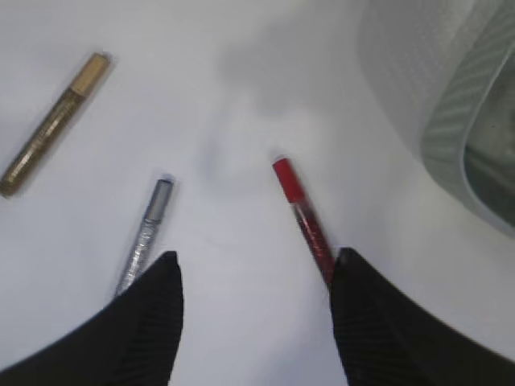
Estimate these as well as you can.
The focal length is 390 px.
I need to move sideways to line up with the red pen at <305, 221>, and the move is 1.6 in to the right.
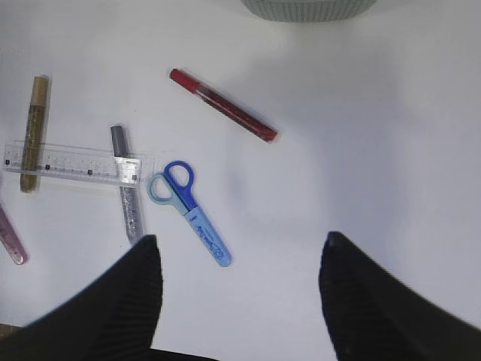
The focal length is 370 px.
I need to move sideways to line up with the blue scissors at <189, 213>, and the move is 1.9 in to the left.
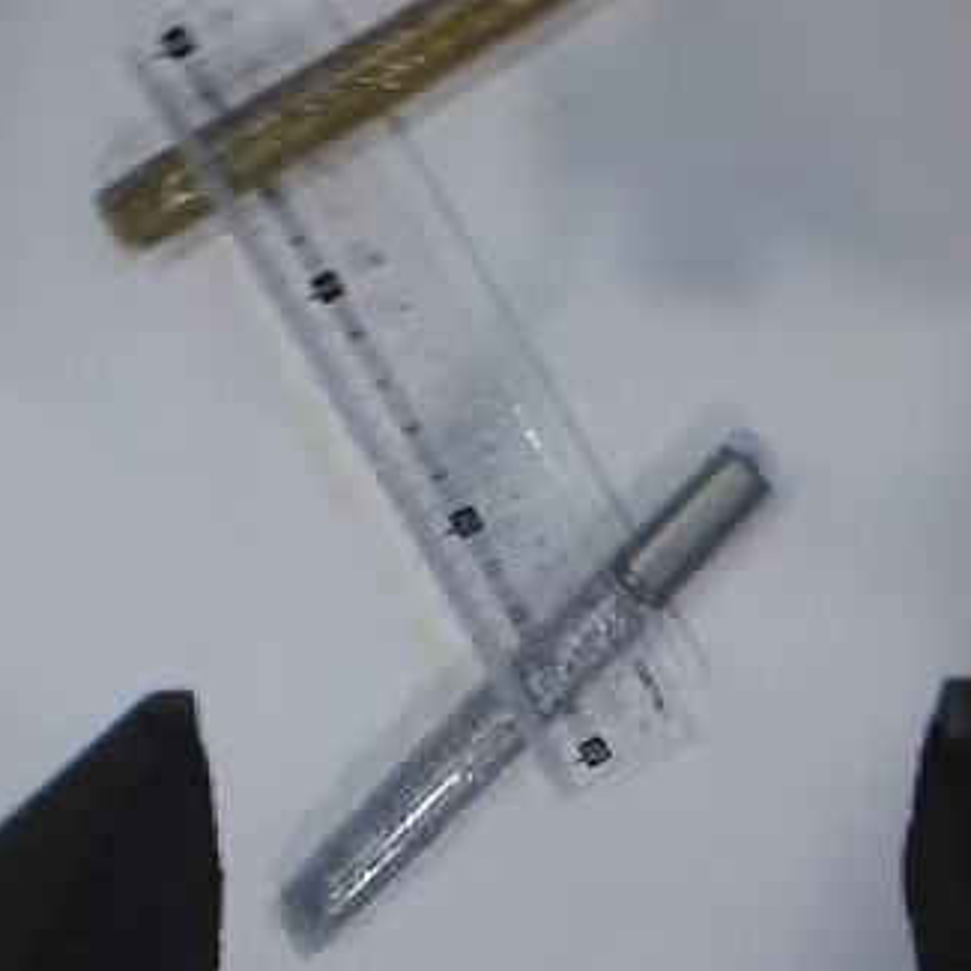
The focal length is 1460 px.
I need to move sideways to line up with the ruler at <425, 368>, and the move is 0.9 in to the left.
